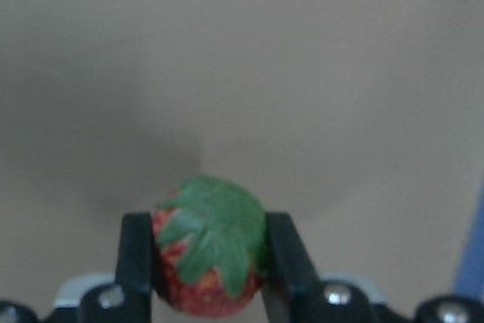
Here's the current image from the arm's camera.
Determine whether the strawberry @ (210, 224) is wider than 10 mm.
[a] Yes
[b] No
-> [a]
